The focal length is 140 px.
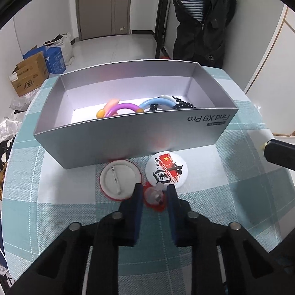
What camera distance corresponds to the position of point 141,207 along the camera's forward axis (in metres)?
0.088

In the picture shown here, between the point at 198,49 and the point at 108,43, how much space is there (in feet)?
5.364

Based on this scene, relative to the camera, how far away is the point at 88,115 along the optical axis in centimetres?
17.4

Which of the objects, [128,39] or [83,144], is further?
[128,39]

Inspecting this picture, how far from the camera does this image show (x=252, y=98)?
1.212ft

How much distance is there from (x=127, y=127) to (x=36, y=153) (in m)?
0.137

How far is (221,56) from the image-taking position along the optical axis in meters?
0.362

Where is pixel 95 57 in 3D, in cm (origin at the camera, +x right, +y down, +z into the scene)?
(-54.8, -94.2, 116.9)

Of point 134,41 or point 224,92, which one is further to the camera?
point 134,41

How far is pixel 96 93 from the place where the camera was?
0.168 metres

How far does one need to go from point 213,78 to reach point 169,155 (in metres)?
0.103

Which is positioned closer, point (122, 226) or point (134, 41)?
point (122, 226)

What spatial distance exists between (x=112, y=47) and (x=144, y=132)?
5.820ft

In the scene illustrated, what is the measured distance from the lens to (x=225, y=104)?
0.124 meters

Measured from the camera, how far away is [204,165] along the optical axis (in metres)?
0.144

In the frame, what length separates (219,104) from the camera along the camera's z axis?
0.134 meters

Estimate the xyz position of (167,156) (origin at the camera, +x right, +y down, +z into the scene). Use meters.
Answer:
(0.020, 0.009, 0.141)

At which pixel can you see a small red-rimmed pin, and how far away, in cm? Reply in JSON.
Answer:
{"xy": [154, 199], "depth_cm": 11.3}
